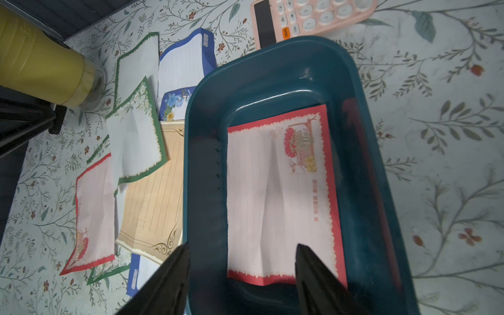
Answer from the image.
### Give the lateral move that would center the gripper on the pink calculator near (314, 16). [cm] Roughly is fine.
right by 8

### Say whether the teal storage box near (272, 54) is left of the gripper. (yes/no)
no

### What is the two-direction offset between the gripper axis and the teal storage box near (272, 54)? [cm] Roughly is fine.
right by 3, up by 9

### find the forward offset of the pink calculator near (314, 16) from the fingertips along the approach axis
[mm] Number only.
203

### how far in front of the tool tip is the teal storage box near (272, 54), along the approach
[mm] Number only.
138

